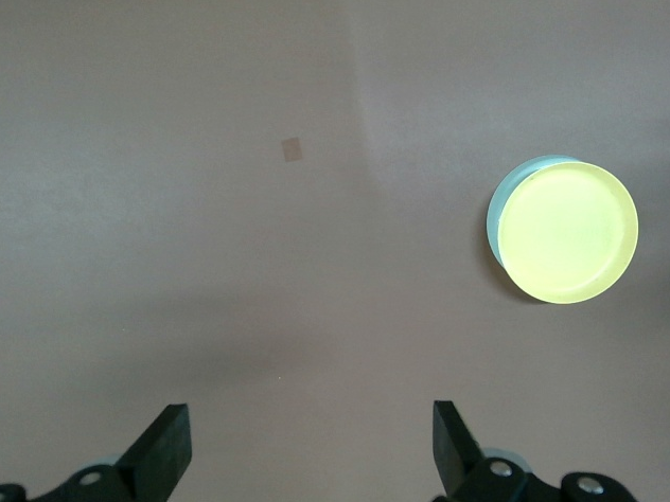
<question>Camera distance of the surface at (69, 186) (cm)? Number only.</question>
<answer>55.9</answer>
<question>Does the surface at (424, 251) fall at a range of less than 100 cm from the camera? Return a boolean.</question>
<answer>True</answer>
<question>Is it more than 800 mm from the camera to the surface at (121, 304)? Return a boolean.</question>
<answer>False</answer>
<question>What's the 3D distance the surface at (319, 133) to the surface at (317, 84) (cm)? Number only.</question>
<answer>6.5</answer>
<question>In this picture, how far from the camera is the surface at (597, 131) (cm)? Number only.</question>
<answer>55.0</answer>
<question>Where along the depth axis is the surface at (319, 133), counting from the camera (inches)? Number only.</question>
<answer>21.7</answer>
